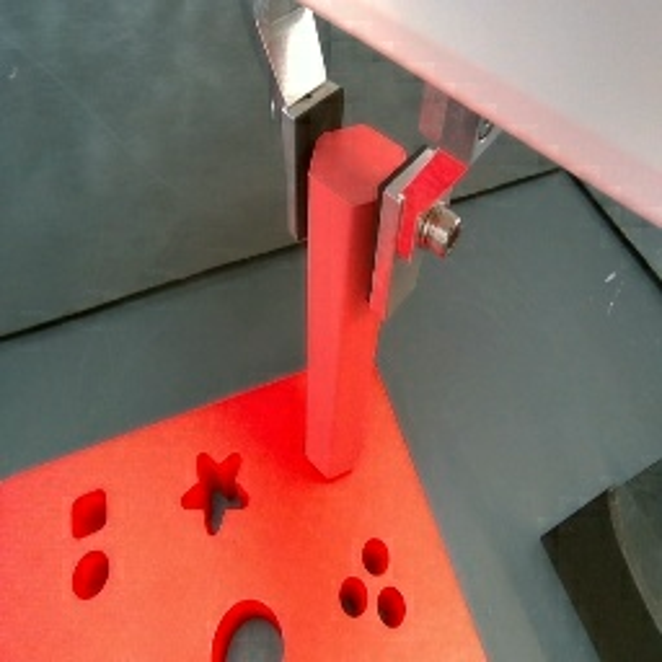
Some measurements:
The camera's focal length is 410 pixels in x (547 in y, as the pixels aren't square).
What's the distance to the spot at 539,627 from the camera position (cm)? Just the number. 25.4
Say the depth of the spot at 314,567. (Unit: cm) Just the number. 21.5
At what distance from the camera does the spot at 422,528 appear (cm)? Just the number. 22.8
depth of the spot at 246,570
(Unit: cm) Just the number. 21.3
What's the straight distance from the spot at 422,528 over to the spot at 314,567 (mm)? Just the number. 63
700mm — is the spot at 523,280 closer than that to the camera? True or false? true
